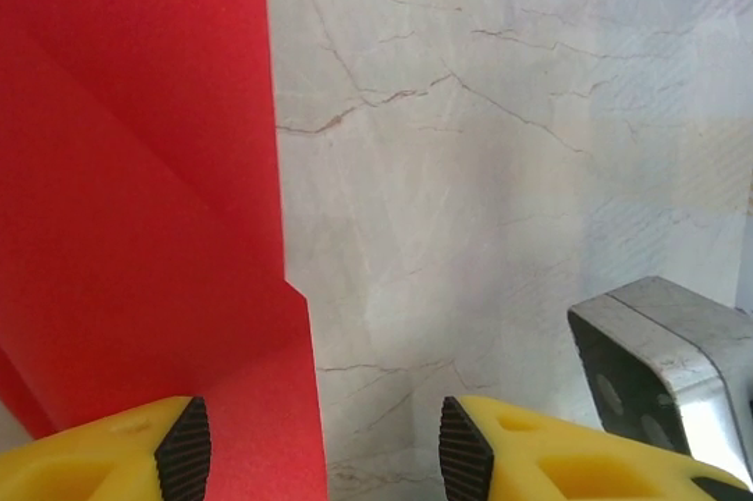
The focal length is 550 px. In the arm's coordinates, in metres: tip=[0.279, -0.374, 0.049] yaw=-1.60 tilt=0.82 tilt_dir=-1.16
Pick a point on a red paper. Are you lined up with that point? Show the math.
Red paper: pixel (91, 237)
Spot straight below the gripper: (262, 392)
Error right in the picture ≈ -0.030 m
Error up in the picture ≈ 0.034 m
Picture right, in the arm's axes = (cos(yaw), sin(yaw)) = (cos(-1.60), sin(-1.60)) = (-0.029, -1.000)
Picture up, in the arm's axes = (-sin(yaw), cos(yaw)) = (1.000, -0.029)
Move = error right · picture right + error up · picture up = -0.030 · (-0.029, -1.000) + 0.034 · (1.000, -0.029) = (0.035, 0.029) m
New position = tip + move = (0.279, -0.374) + (0.035, 0.029) = (0.314, -0.345) m
Length of the move = √(0.035² + 0.029²) = 0.045 m
Lined up (within 0.02 m)? 0.045 ≥ 0.02, so no
